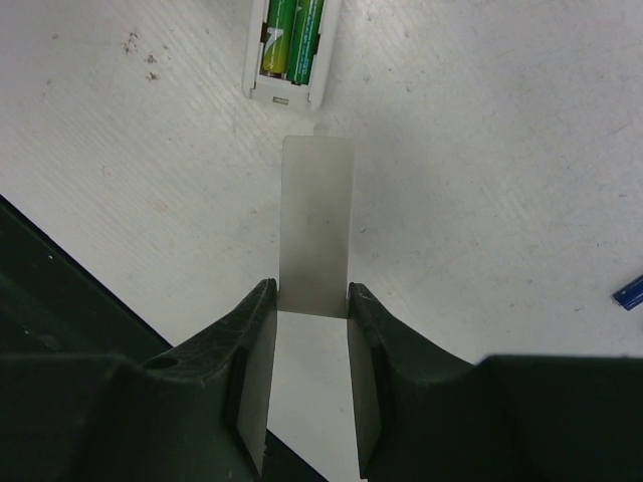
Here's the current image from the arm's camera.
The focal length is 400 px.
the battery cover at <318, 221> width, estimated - 0.023 m
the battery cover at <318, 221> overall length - 0.062 m
